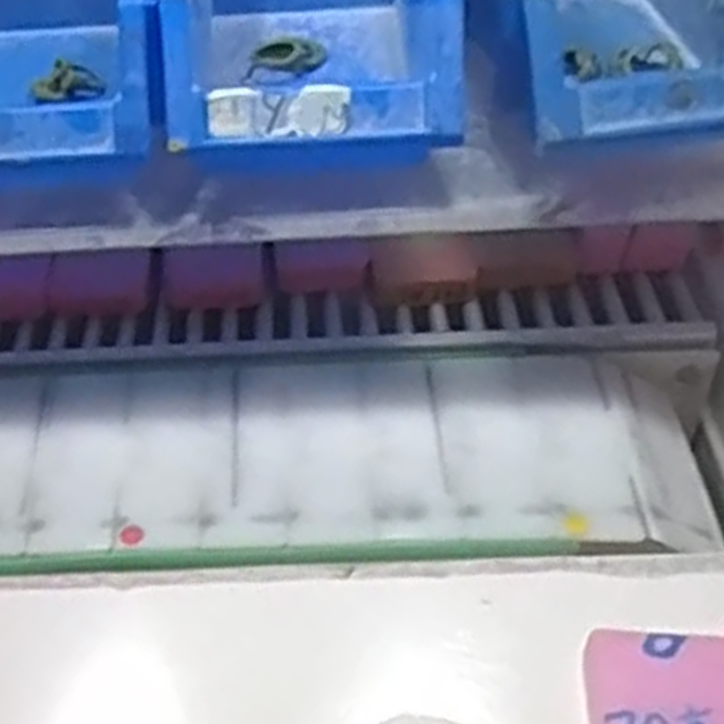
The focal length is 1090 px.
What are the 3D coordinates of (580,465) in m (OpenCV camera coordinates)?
(0.098, 0.047, 0.505)

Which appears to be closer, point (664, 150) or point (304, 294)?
point (664, 150)

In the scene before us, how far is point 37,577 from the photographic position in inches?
18.22

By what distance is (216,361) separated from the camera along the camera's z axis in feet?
1.82

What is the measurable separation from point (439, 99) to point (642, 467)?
19.1 centimetres

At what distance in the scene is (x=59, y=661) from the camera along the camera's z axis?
788 mm

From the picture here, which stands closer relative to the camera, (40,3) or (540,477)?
(540,477)

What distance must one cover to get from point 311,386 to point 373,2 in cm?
20.9

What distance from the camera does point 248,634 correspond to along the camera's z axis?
2.807 feet

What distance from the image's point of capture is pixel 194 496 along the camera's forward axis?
0.48 m

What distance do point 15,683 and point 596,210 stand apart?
21.71 inches

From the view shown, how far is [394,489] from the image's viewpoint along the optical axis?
48.7 centimetres

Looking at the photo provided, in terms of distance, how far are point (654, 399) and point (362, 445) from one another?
6.09 inches

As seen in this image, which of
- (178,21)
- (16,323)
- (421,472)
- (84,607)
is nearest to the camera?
(178,21)

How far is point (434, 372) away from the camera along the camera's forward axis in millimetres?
547

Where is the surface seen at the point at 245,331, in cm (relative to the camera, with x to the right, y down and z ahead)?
(-6.2, -1.6, 57.2)

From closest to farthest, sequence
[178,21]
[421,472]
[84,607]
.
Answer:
[178,21], [421,472], [84,607]

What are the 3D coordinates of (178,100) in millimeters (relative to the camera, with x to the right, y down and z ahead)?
(-76, -107, 446)

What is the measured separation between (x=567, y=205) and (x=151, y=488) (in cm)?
21.9

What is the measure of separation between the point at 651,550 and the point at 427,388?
0.421 feet

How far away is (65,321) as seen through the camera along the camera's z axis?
58.5 centimetres

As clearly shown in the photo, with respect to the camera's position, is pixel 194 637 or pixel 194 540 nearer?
pixel 194 540

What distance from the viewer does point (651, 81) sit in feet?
1.51
